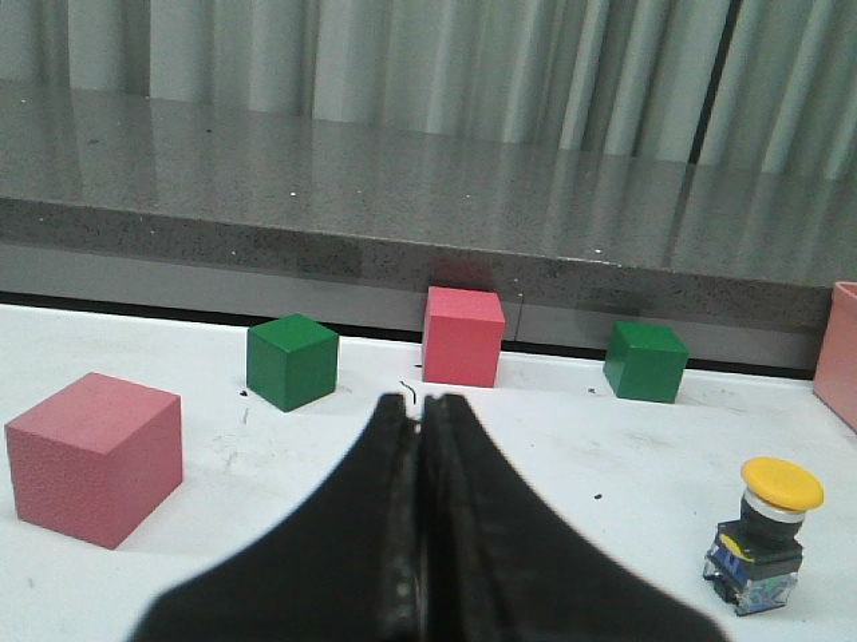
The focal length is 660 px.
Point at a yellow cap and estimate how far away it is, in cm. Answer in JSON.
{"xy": [778, 482], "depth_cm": 33.2}
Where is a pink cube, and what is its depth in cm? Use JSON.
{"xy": [94, 451], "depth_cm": 31.3}
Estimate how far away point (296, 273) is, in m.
0.569
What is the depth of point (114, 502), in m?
0.326
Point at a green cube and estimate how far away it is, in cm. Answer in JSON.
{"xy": [292, 353], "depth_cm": 44.9}
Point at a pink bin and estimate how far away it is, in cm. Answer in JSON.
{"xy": [837, 361], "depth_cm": 55.0}
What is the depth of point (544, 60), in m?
1.122
